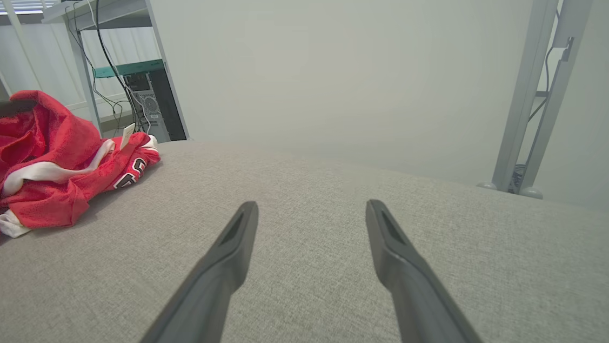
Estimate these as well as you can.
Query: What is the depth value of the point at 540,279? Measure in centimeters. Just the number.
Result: 15.3
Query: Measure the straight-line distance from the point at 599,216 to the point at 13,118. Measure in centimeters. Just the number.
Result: 59.6
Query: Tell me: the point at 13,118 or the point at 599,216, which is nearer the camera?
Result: point at 599,216
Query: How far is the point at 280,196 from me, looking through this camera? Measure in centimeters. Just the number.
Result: 27.4
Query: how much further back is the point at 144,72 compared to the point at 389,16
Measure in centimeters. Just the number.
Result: 75.6
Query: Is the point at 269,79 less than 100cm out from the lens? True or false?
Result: True
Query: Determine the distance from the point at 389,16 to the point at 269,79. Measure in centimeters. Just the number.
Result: 32.7
